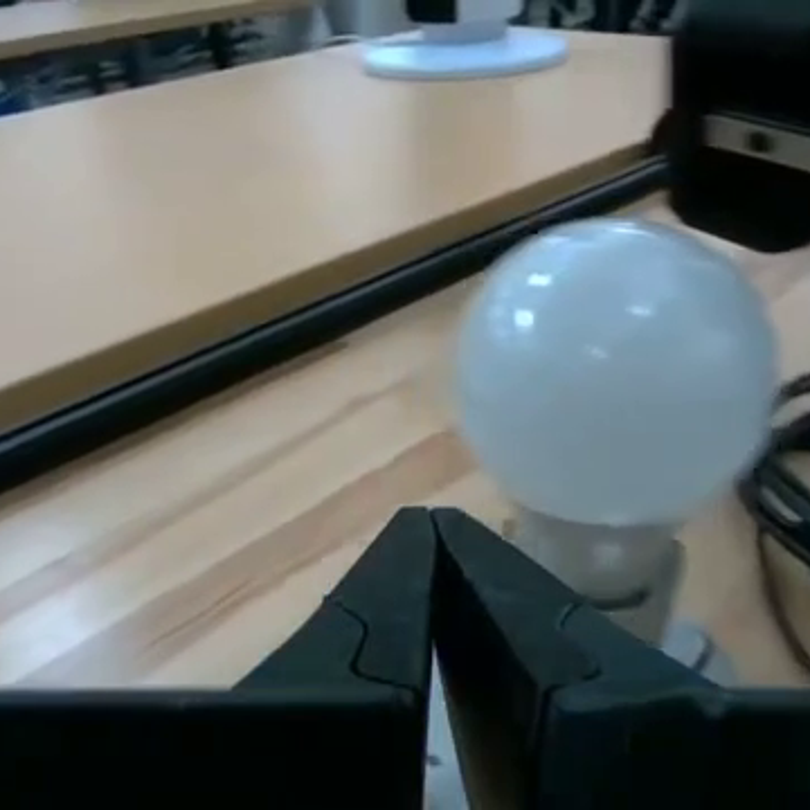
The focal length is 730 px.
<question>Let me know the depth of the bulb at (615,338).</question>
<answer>Somewhere near 11.5 cm.</answer>
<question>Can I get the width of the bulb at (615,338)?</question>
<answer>Maybe 5.2 cm.</answer>
